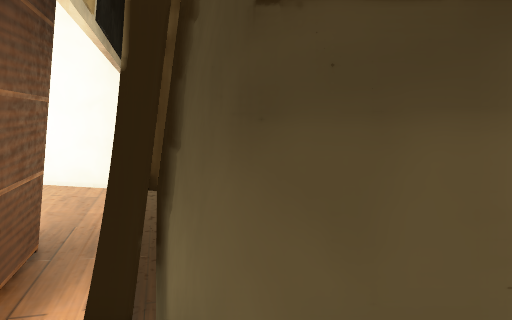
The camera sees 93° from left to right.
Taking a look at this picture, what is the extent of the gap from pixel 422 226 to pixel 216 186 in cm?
31.5

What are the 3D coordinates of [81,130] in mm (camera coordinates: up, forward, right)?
(324, 2650, -1918)

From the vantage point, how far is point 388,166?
4.27 inches

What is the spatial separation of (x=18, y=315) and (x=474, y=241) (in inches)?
61.54

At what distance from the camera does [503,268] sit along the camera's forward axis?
0.071 m

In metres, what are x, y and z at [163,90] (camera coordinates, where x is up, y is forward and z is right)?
(0.833, 2.890, -1.109)

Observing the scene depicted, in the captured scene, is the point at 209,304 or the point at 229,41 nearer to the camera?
the point at 209,304

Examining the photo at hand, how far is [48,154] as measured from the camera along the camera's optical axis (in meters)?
2.575

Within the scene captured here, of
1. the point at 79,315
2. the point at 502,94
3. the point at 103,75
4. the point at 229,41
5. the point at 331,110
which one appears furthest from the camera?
the point at 103,75

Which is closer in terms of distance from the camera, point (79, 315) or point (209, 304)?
point (209, 304)

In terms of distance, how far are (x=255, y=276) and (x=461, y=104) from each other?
197 millimetres

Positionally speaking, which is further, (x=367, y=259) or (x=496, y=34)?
(x=367, y=259)

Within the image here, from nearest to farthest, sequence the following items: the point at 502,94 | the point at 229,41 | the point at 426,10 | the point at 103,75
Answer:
the point at 502,94, the point at 426,10, the point at 229,41, the point at 103,75

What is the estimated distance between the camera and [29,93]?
1157 mm

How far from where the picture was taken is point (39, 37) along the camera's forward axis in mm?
1186

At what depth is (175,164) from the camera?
1.074 m

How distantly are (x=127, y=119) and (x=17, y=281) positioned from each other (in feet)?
5.823

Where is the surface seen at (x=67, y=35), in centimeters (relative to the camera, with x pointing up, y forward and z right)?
(127.7, 247.3, -193.4)

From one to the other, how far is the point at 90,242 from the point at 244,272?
6.106ft

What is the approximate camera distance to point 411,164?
9.9 centimetres

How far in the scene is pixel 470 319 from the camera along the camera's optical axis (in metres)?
0.076

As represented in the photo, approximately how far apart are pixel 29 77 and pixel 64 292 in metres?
1.050

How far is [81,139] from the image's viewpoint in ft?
8.738
